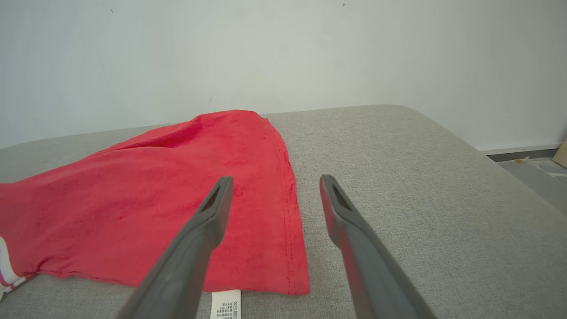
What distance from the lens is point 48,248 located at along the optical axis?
0.204 meters

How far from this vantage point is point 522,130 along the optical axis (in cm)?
77.0

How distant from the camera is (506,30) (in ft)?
1.906

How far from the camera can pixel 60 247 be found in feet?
0.674

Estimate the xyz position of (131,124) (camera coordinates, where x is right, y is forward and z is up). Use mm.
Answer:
(-471, 670, 107)

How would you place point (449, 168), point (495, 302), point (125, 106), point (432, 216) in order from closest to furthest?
point (495, 302)
point (432, 216)
point (449, 168)
point (125, 106)

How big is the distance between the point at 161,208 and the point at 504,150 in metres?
1.170

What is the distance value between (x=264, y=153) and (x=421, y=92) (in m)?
0.620

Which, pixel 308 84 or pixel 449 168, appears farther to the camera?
pixel 308 84

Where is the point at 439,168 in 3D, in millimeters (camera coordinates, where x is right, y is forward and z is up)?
(214, 288, -14)

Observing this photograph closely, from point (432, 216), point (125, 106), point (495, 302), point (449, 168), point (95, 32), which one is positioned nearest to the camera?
point (495, 302)

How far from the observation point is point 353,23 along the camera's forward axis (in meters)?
0.561

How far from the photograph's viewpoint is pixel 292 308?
17.1cm

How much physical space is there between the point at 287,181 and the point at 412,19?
1.981 feet

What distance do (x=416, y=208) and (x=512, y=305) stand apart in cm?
10.6

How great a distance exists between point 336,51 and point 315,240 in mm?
550

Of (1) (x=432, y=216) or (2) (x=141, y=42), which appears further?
(2) (x=141, y=42)

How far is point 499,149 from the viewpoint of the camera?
812mm

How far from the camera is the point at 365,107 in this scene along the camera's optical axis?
0.492 meters

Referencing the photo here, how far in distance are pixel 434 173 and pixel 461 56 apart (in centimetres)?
57.3

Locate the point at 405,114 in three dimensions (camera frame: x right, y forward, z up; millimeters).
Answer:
(264, 455, 93)

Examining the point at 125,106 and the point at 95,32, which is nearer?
the point at 95,32

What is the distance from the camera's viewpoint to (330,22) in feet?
1.826
